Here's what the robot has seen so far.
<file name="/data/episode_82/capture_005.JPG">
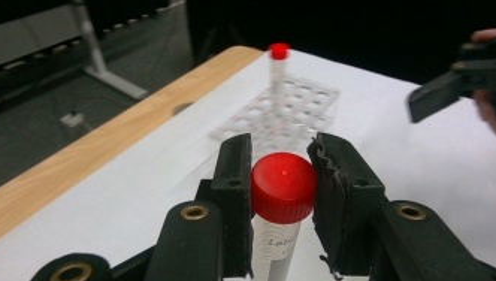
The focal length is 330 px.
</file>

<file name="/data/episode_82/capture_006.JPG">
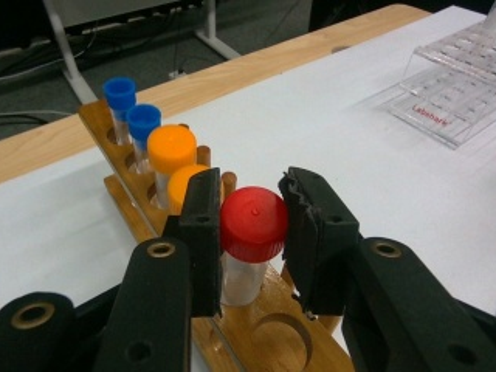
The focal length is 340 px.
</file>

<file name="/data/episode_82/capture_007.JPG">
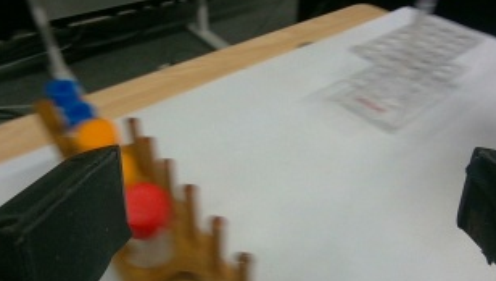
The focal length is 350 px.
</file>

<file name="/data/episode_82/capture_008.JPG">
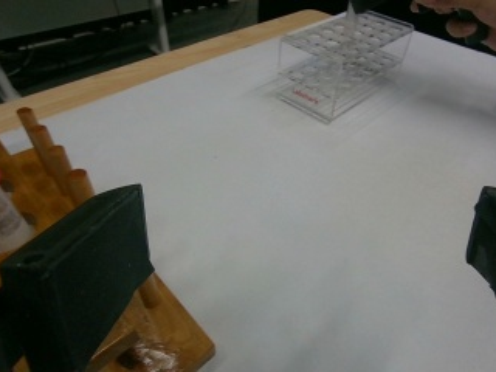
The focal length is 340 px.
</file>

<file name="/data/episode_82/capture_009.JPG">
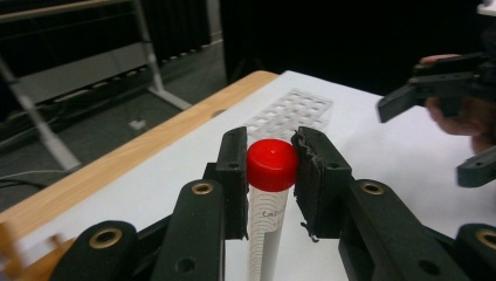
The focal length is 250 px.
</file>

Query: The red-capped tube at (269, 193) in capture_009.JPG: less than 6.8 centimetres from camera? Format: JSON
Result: {"answer": false}
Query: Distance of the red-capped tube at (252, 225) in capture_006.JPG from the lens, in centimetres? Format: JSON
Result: {"answer_cm": 9}
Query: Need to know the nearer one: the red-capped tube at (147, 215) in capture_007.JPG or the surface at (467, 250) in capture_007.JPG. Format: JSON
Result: {"answer": "red-capped tube at (147, 215) in capture_007.JPG"}
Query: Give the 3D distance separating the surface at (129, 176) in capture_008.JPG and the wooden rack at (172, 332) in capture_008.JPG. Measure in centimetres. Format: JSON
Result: {"answer_cm": 16}
